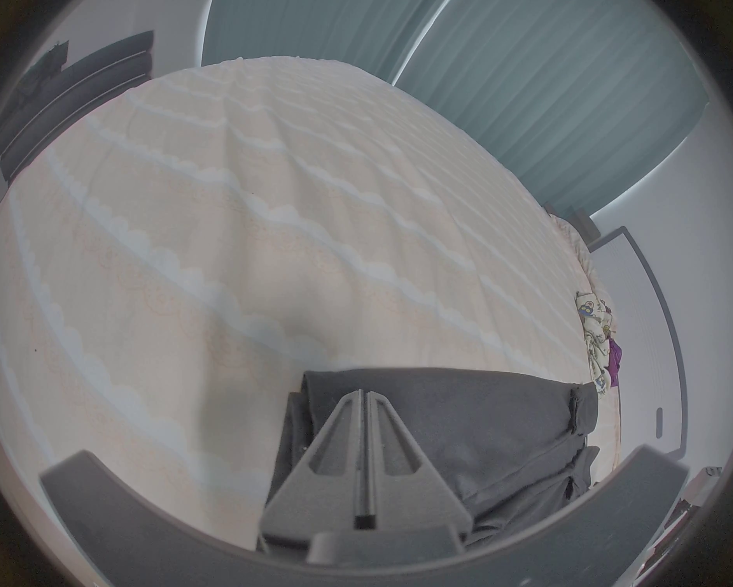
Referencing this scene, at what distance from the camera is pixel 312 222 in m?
0.150

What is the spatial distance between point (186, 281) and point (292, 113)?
0.920 feet

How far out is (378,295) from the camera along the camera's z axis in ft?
0.493

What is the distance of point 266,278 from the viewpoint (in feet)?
0.386

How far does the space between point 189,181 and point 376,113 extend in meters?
0.409

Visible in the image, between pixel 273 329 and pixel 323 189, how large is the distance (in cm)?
13.3

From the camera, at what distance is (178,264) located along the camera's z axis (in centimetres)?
9.4

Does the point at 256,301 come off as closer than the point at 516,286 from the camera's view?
Yes

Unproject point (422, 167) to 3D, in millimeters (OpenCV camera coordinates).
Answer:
(92, -204, 291)

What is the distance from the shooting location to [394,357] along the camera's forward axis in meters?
0.134

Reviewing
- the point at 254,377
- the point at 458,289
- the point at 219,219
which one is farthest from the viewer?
the point at 458,289

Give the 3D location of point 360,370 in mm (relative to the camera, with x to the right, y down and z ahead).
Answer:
(-3, 46, 117)

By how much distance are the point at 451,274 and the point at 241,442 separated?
0.217m

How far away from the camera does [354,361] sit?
12.1 centimetres

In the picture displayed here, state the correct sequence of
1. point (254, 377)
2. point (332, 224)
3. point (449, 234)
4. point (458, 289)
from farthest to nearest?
point (449, 234), point (458, 289), point (332, 224), point (254, 377)

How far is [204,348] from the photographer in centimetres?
8.7

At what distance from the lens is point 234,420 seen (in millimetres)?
80

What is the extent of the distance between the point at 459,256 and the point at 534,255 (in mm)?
346

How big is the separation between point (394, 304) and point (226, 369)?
0.119m

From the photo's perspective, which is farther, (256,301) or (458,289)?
(458,289)

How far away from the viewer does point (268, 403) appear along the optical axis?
0.091 metres

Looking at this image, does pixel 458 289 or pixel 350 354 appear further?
pixel 458 289

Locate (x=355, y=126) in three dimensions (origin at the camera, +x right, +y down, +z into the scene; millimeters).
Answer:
(-17, -269, 268)
